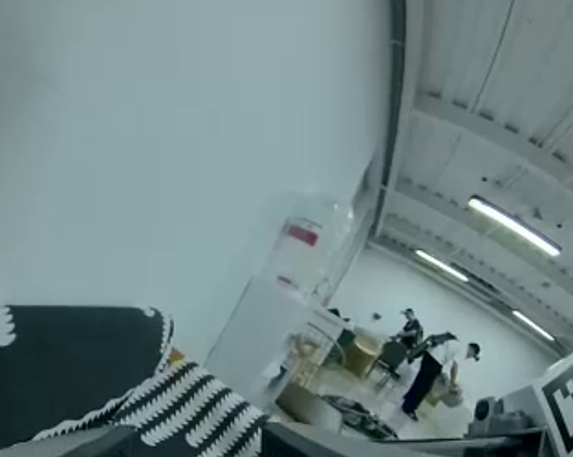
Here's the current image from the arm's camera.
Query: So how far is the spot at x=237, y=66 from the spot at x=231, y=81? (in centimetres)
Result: About 4 cm, straight-line.
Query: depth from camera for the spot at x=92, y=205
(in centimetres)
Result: 43 cm, roughly.
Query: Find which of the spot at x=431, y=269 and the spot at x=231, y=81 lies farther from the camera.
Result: The spot at x=431, y=269 is the farther one.
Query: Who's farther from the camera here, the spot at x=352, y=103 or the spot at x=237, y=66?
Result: That would be the spot at x=352, y=103.
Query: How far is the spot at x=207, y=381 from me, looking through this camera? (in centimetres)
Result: I'd estimate 70 cm.
